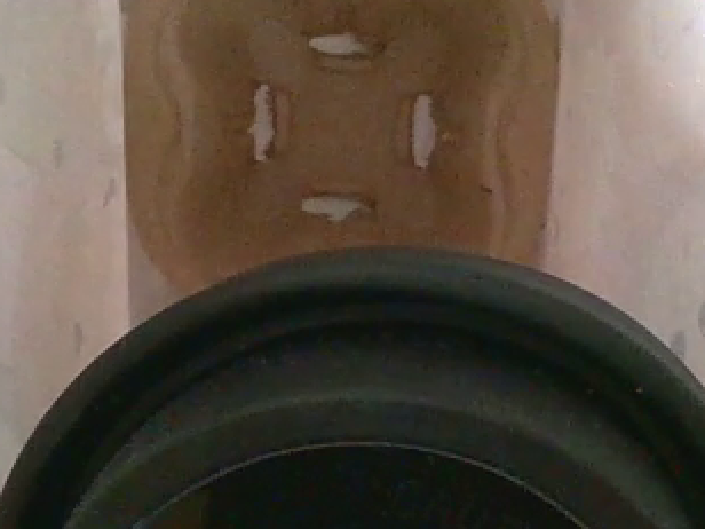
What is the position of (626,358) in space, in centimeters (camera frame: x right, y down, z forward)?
(2.7, 0.9, 8.9)

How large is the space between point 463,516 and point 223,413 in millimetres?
23

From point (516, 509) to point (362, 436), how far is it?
16mm

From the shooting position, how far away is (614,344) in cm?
8.9

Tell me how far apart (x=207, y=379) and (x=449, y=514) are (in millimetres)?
27

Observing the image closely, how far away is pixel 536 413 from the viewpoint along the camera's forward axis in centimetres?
8.0

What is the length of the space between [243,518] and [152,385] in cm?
1.9

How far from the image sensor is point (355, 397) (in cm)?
7.7

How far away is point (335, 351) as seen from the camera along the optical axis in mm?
86

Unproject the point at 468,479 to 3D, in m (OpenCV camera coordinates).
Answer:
(0.010, 0.019, 0.079)

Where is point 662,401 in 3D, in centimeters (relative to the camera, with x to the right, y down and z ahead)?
(3.1, 1.4, 9.0)

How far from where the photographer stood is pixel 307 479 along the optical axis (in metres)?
0.081

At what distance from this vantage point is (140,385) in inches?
3.65

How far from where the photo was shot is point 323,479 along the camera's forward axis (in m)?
0.081

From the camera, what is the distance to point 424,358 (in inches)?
3.33

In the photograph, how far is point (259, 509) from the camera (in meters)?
0.081
